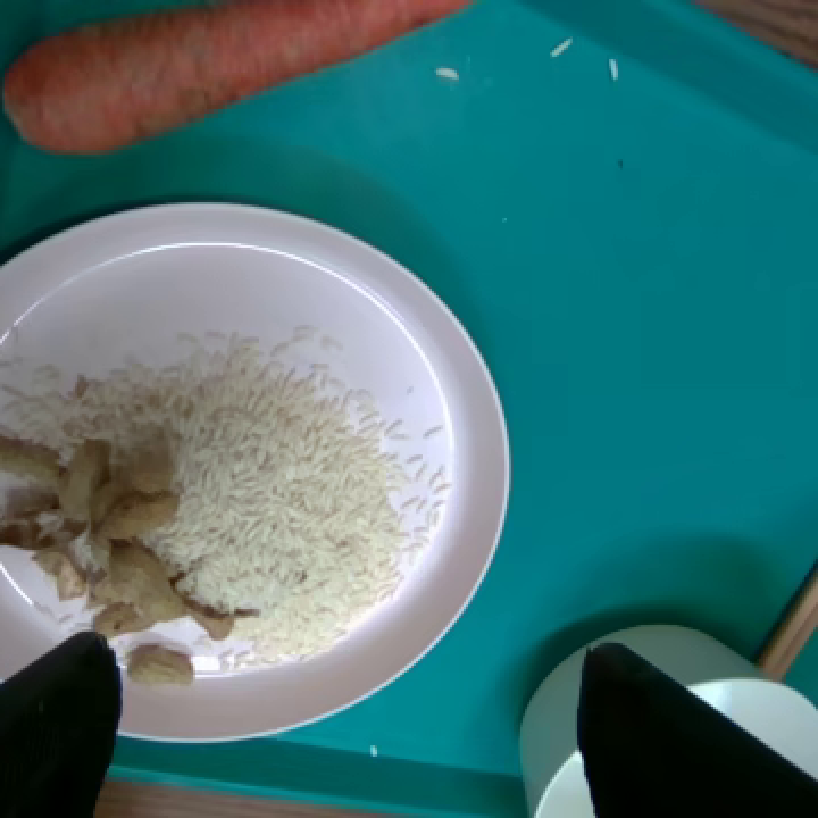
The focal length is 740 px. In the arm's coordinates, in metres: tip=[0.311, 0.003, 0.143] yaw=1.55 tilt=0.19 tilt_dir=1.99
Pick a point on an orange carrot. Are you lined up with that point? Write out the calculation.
Orange carrot: pixel (126, 78)
Where the gripper would land: (267, 353)
Offset right in the picture ~ -0.033 m
Offset up in the picture ~ 0.075 m
Picture right, in the arm's axes = (cos(yaw), sin(yaw)) = (cos(1.55), sin(1.55)) = (0.021, 1.000)
Picture up, in the arm's axes = (-sin(yaw), cos(yaw)) = (-1.000, 0.021)
Move = offset right * picture right + offset up * picture up = -0.033 * (0.021, 1.000) + 0.075 * (-1.000, 0.021) = (-0.076, -0.031) m
Target = tip + move = (0.311, 0.003) + (-0.076, -0.031) = (0.235, -0.028) m
Length of the move = sqrt((-0.076)**2 + (-0.031)**2) = 0.082 m
Lined up (within 0.02 m)? 0.082 >= 0.02, so no
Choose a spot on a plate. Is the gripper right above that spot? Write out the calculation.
Plate: pixel (160, 280)
Where the gripper would land: (267, 353)
Offset right in the picture ~ -0.030 m
Offset up in the picture ~ 0.022 m
Picture right, in the arm's axes = (cos(yaw), sin(yaw)) = (cos(1.55), sin(1.55)) = (0.021, 1.000)
Picture up, in the arm's axes = (-sin(yaw), cos(yaw)) = (-1.000, 0.021)
Move = offset right * picture right + offset up * picture up = -0.030 * (0.021, 1.000) + 0.022 * (-1.000, 0.021) = (-0.023, -0.030) m
Target = tip + move = (0.311, 0.003) + (-0.023, -0.030) = (0.288, -0.027) m
Length of the move = sqrt((-0.023)**2 + (-0.030)**2) = 0.038 m
Lined up (within 0.02 m)? 0.038 >= 0.02, so no
